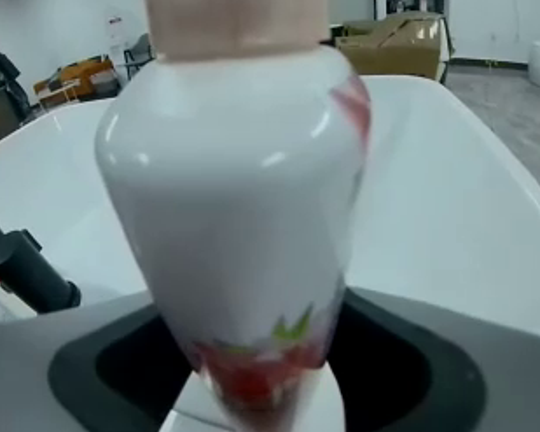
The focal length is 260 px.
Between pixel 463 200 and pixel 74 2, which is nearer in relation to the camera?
pixel 463 200

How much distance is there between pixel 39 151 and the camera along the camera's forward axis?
0.853m

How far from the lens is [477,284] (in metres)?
0.303

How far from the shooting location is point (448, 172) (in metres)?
0.422

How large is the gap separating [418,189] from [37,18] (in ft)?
21.713

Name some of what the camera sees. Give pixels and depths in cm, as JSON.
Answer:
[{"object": "white bottle", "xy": [231, 147], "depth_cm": 4.6}]

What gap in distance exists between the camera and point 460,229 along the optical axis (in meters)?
0.366

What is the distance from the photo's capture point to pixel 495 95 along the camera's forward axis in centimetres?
175.8

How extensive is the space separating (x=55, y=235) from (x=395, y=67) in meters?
2.236

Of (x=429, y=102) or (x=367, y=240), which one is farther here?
(x=367, y=240)

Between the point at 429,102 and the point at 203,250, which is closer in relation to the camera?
the point at 203,250

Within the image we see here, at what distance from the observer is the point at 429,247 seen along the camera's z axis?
0.443 metres

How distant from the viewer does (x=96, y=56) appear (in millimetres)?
3556

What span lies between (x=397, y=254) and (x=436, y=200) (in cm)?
15.2

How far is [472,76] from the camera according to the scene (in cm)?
218.8

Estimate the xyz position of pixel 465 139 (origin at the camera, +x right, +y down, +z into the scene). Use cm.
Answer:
(33.9, -11.8, 38.2)

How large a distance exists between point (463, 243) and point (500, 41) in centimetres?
369.4

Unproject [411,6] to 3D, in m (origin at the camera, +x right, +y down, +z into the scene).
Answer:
(1.781, -2.463, 2.346)
